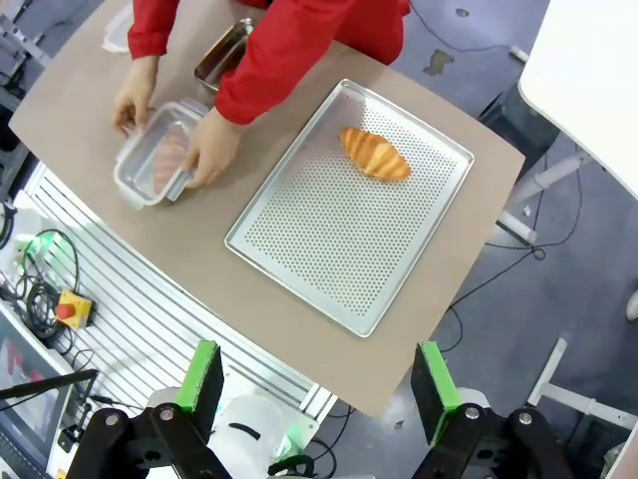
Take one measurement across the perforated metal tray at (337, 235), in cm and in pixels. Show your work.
Actual span ≈ 30.9 cm
Edges: (282, 157), (423, 250)
Span in the image = √((423 - 282)² + (250 - 157)²) = 169 px
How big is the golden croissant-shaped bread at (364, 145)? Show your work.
Actual span ≈ 13.5 cm
Edges: (346, 127), (398, 180)
Span in the image = √((398 - 346)² + (180 - 127)²) = 74 px
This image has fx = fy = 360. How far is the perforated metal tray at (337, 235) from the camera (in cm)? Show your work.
Depth = focal length · actual span / span in the image = 360 · 30.9 / 169 = 65.8 cm
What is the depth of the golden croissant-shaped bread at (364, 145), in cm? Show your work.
Depth = focal length · actual span / span in the image = 360 · 13.5 / 74 = 65.7 cm
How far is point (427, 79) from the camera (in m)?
1.693
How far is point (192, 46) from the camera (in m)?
0.709
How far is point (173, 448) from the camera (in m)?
0.079
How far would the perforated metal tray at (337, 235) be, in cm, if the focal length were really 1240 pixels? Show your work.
Depth = focal length · actual span / span in the image = 1240 · 30.9 / 169 = 226.7 cm
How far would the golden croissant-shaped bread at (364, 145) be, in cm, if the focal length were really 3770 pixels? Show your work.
Depth = focal length · actual span / span in the image = 3770 · 13.5 / 74 = 687.8 cm
